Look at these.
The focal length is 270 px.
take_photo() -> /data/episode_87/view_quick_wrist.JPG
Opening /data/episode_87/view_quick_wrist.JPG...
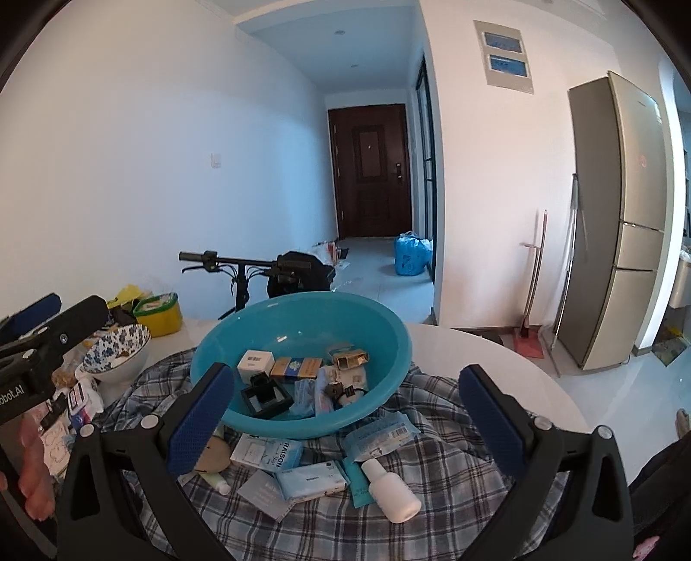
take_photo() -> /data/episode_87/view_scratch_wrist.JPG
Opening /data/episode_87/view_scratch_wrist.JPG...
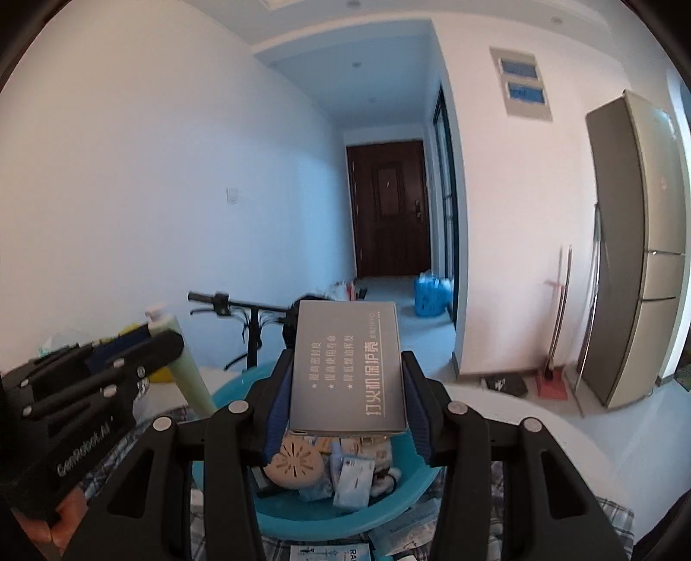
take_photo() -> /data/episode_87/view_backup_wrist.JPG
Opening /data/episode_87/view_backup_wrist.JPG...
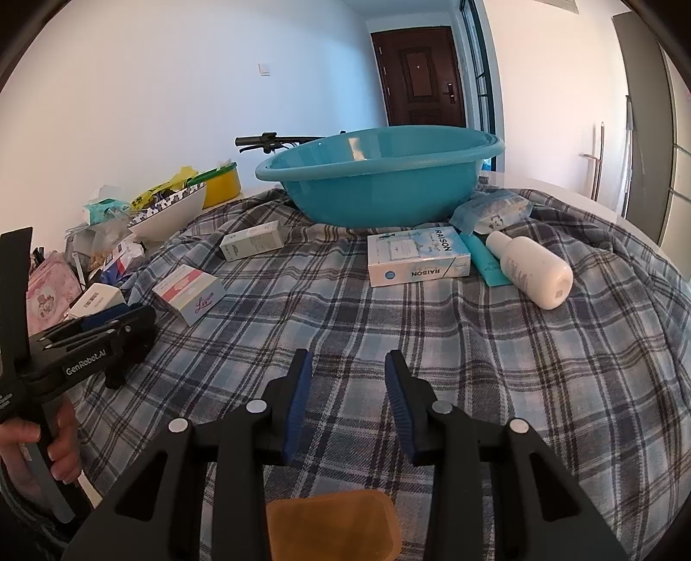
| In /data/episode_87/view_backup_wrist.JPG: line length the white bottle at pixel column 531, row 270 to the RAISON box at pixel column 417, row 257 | 0.1 m. |
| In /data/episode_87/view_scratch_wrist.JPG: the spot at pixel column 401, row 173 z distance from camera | 3.8 m. |
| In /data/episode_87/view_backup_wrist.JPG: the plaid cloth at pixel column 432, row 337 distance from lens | 0.2 m. |
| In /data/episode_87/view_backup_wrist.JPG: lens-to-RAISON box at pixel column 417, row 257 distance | 0.2 m. |
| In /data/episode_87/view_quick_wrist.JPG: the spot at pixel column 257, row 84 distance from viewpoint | 1.5 m. |
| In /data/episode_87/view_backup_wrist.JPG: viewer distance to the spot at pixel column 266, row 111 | 1.2 m. |
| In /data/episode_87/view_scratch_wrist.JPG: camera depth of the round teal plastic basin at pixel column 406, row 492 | 0.2 m. |
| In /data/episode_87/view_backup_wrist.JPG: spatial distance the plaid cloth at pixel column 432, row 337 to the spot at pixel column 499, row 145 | 0.2 m. |
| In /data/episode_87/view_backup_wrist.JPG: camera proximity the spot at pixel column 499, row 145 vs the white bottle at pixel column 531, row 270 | The white bottle at pixel column 531, row 270. |
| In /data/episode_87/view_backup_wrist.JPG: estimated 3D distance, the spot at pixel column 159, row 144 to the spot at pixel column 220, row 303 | 0.9 m. |
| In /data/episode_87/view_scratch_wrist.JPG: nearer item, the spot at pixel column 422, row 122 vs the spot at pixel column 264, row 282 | The spot at pixel column 264, row 282. |
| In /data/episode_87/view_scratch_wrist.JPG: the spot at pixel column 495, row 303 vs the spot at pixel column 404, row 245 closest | The spot at pixel column 495, row 303. |
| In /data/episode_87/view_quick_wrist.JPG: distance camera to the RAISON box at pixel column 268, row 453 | 0.3 m. |
